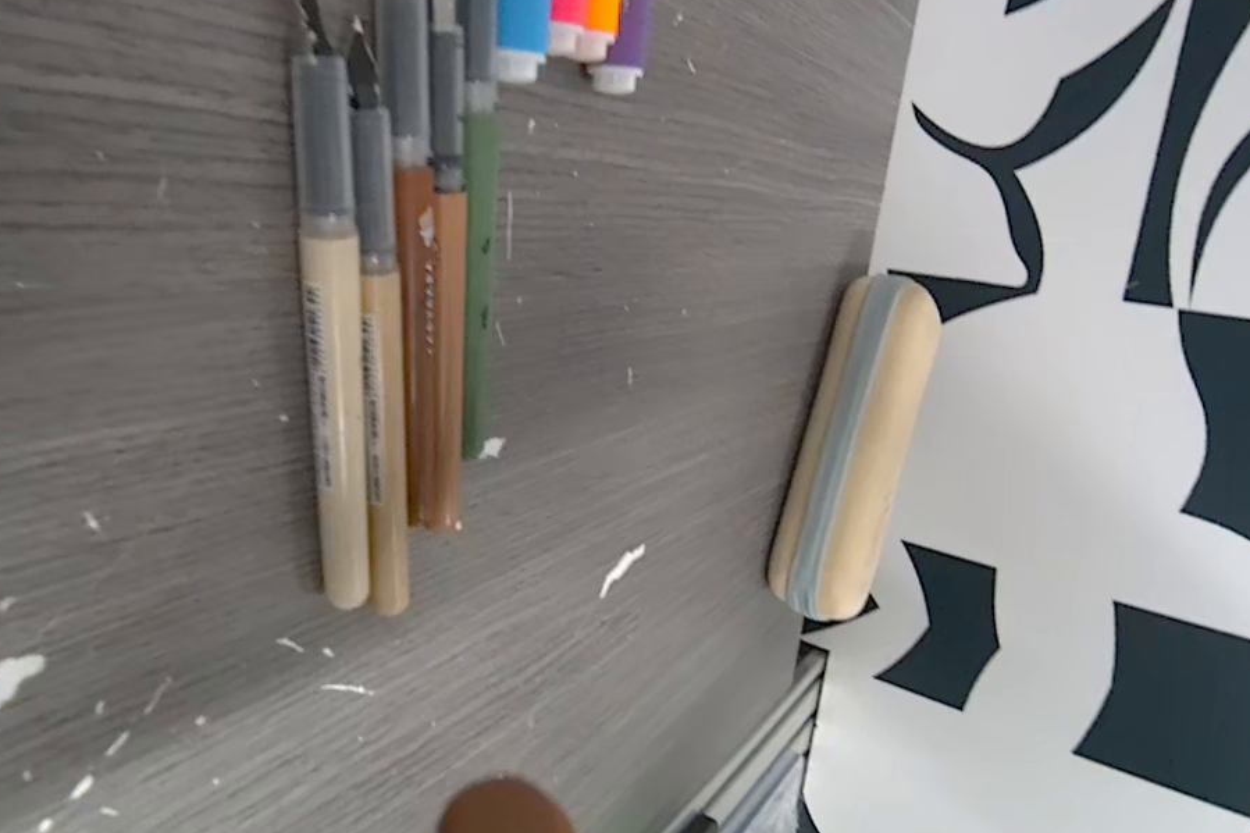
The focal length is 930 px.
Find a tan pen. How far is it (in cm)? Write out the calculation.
Pixel: (371, 135)
Edges: (370, 44), (394, 614)
Span in the image = √((394 - 370)² + (614 - 44)²) = 571 px
Actual span ≈ 11.9 cm
Depth = focal length × actual span / span in the image = 930 × 11.9 / 571 = 19.4 cm
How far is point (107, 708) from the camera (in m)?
0.176
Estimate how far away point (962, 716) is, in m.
0.625
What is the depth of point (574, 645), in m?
0.336
